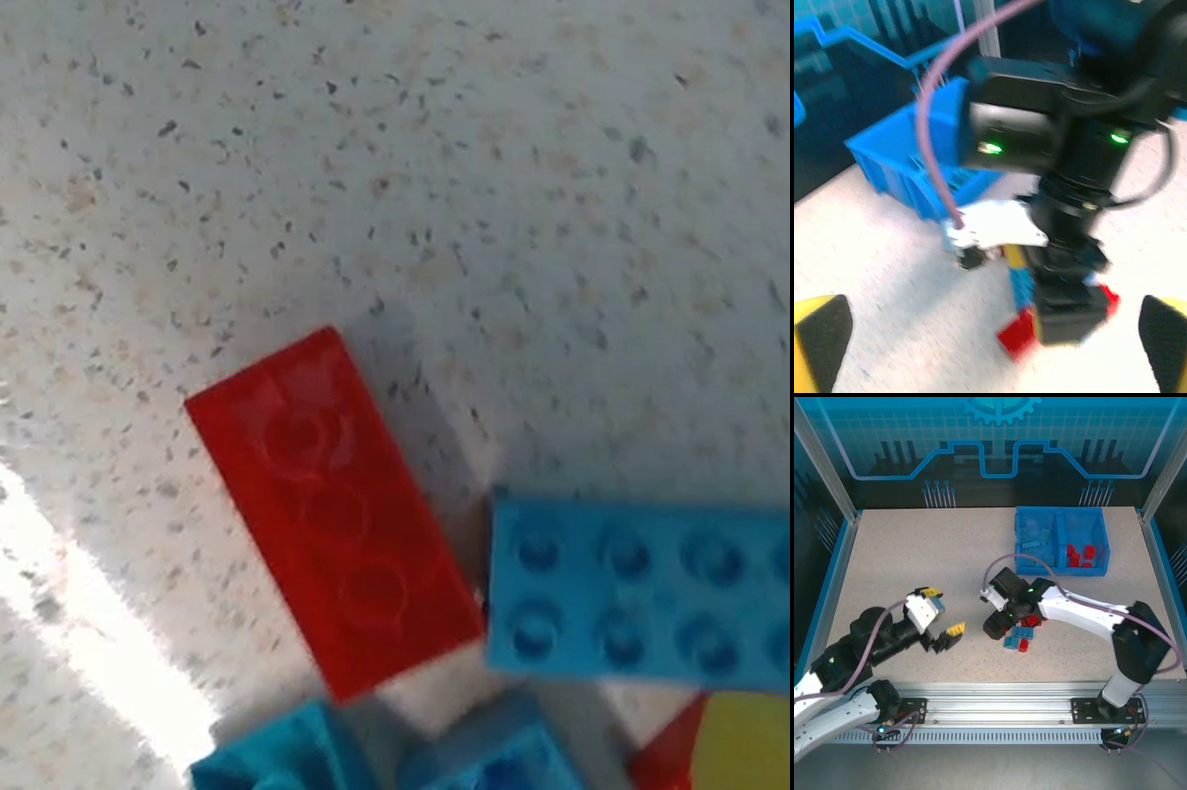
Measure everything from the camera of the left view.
how far till the fingertips are even with the light blue brick seen at column 670, row 593
[A] 57 mm
[B] 36 mm
A
Is the light blue brick seen at column 670, row 593 on the left or right of the gripper as seen in the photo?
[A] left
[B] right
B
How far laterally do the gripper fingers have to travel to be aligned with the red brick seen at column 337, row 517 (millimeters)? A rough figure will do.
5 mm right
How far must the jaws travel forward to reach the level of the red brick seen at column 337, row 517?
[A] 67 mm
[B] 277 mm
[C] 136 mm
[D] 33 mm
A
